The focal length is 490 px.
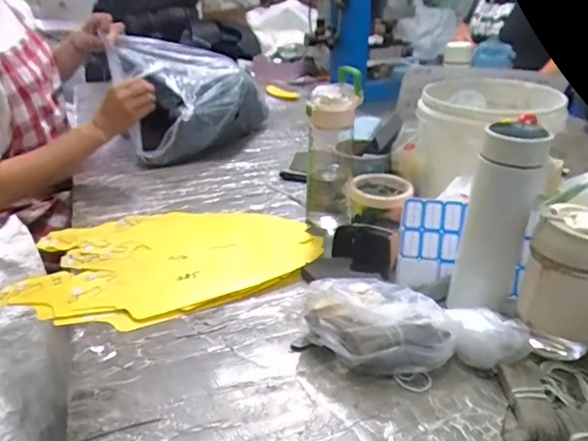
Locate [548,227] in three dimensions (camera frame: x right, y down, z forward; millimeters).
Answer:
(248, 7, 472)

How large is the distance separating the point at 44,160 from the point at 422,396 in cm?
75.8

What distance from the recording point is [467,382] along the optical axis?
49.4 centimetres

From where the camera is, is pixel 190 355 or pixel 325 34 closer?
pixel 190 355

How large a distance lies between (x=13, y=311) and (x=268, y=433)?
0.483 metres

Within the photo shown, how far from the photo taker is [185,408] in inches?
18.11

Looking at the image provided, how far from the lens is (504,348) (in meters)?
0.489

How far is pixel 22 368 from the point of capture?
720 mm

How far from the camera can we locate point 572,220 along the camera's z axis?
1.594 ft

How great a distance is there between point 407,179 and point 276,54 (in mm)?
988

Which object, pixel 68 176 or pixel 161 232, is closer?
pixel 161 232

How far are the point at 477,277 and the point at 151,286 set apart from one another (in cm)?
39.2

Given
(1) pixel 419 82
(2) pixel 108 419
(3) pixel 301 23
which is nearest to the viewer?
(2) pixel 108 419

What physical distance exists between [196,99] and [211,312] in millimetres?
514

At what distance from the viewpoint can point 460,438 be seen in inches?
17.11

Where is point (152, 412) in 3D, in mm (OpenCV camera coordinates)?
(-133, 180, 455)

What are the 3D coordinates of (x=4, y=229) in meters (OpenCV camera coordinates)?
(-0.459, 0.015, 0.770)

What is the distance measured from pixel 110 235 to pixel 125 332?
21.3 centimetres

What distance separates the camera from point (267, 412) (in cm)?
45.9

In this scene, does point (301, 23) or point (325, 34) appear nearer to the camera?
point (325, 34)

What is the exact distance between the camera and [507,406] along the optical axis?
0.465 metres

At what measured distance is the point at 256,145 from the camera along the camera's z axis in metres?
1.122

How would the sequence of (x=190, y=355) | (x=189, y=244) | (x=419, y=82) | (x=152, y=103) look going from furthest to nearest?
(x=152, y=103) → (x=419, y=82) → (x=189, y=244) → (x=190, y=355)
